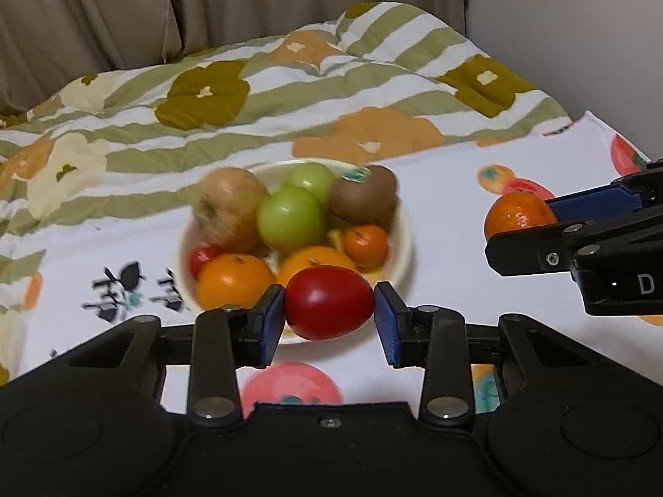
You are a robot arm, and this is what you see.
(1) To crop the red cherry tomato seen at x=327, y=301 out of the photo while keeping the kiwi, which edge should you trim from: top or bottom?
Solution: bottom
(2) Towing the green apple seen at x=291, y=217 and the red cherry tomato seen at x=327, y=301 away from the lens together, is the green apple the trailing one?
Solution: no
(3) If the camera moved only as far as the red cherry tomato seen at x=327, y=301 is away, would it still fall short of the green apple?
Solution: yes
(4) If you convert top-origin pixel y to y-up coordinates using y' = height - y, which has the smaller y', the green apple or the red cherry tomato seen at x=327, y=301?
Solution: the red cherry tomato
